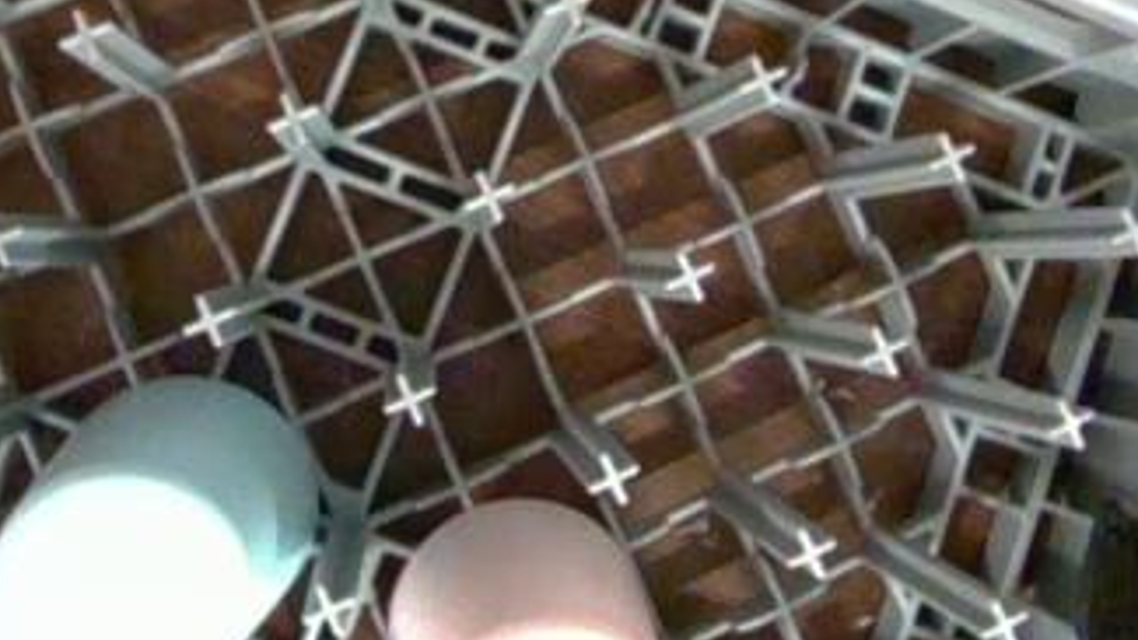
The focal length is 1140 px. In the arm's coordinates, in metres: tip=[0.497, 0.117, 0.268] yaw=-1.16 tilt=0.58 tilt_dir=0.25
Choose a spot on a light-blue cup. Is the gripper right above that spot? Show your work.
Light-blue cup: pixel (159, 533)
Spot straight below the gripper: (438, 368)
Offset right in the picture: about -0.064 m
Offset up in the picture: about -0.031 m
Picture right, in the arm's axes = (cos(yaw), sin(yaw)) = (cos(-1.16), sin(-1.16)) = (0.399, -0.917)
Picture up, in the arm's axes = (-sin(yaw), cos(yaw)) = (0.917, 0.399)
Move = offset right * picture right + offset up * picture up = -0.064 * (0.399, -0.917) + (-0.031) * (0.917, 0.399) = (-0.054, 0.046) m
Target = tip + move = (0.497, 0.117) + (-0.054, 0.046) = (0.443, 0.163) m
Length of the move = sqrt((-0.054)^2 + 0.046^2) = 0.071 m
Lined up (within 0.02 m)? 0.071 >= 0.02, so no
